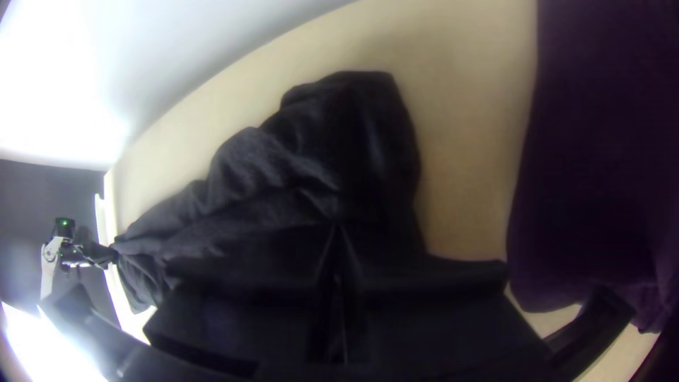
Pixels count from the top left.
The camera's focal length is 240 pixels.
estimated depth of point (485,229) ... 10 cm
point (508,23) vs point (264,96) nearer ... point (508,23)
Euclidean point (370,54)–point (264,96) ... 8 cm
